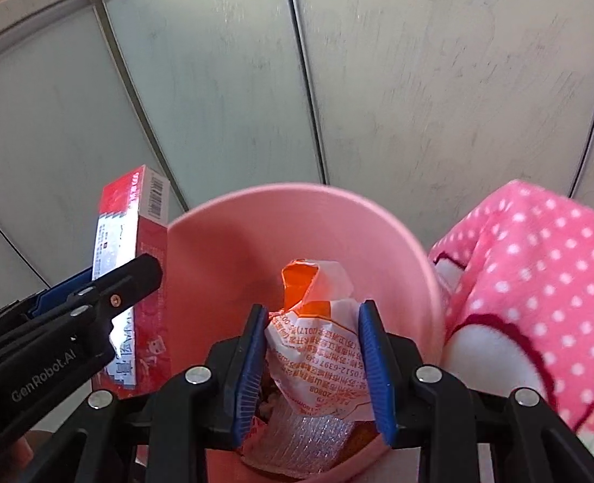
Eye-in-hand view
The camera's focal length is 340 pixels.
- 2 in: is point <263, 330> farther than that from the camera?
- yes
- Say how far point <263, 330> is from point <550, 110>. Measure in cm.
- around 41.3 cm
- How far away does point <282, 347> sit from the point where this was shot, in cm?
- around 10.7 cm
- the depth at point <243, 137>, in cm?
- around 54.4 cm
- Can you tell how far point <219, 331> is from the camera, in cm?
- around 32.2 cm
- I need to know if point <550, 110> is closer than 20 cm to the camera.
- no
